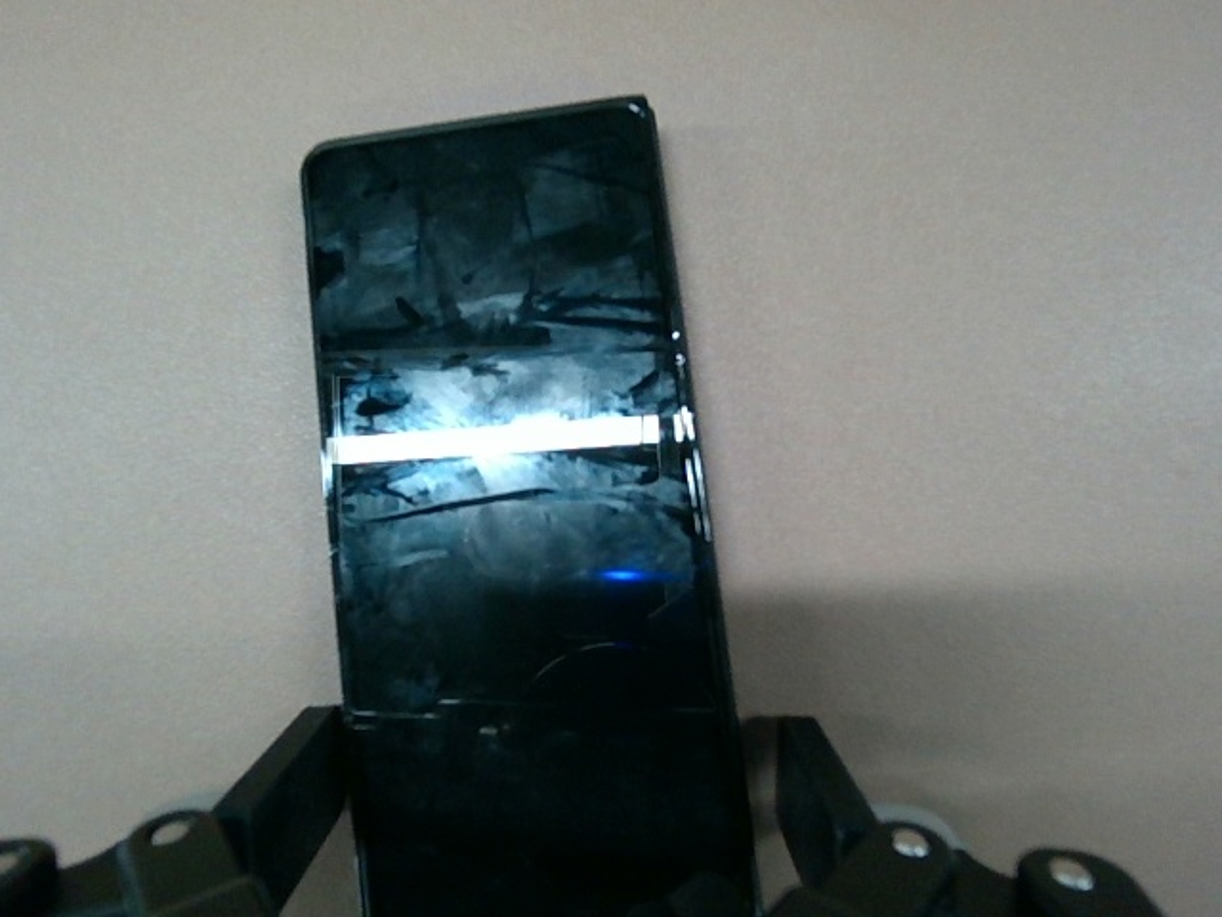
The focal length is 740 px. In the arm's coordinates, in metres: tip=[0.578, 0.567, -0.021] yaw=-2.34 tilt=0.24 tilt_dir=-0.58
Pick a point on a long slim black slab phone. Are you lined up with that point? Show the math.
Long slim black slab phone: pixel (541, 698)
Where the gripper would land: (567, 730)
Offset right in the picture ~ -0.001 m
Offset up in the picture ~ 0.013 m
Picture right, in the arm's axes = (cos(yaw), sin(yaw)) = (cos(-2.34), sin(-2.34)) = (-0.696, -0.718)
Picture up, in the arm's axes = (-sin(yaw), cos(yaw)) = (0.718, -0.696)
Move = offset right * picture right + offset up * picture up = -0.001 * (-0.696, -0.718) + 0.013 * (0.718, -0.696) = (0.010, -0.008) m
Target = tip + move = (0.578, 0.567) + (0.010, -0.008) = (0.588, 0.559) m
Length of the move = sqrt(0.010**2 + (-0.008)**2) = 0.013 m
Lined up (within 0.02 m)? 0.013 < 0.02, so yes
